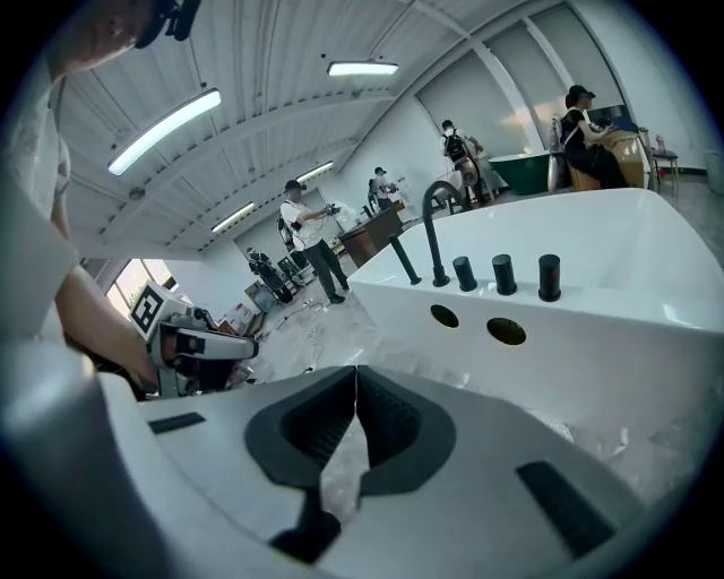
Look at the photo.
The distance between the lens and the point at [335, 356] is five feet.
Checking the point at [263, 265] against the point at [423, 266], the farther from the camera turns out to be the point at [263, 265].
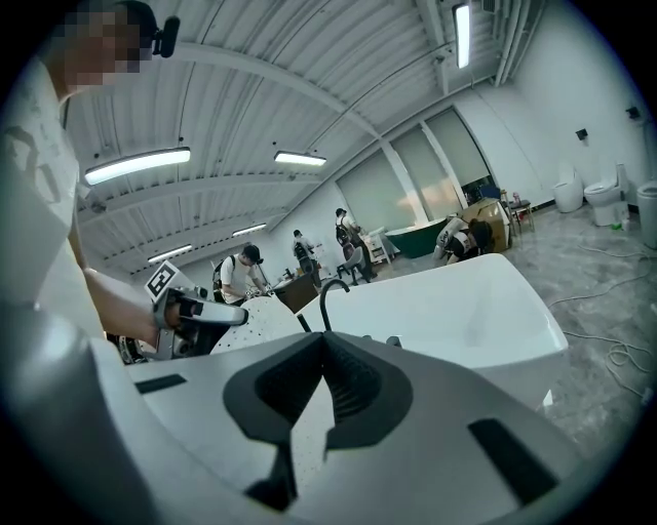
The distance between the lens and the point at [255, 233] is seventeen feet.
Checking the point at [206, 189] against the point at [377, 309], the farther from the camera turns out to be the point at [206, 189].
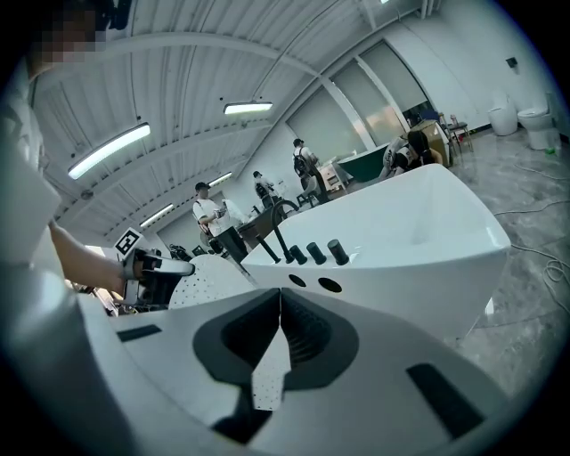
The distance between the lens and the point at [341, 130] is nine feet.
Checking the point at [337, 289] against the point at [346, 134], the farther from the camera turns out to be the point at [346, 134].
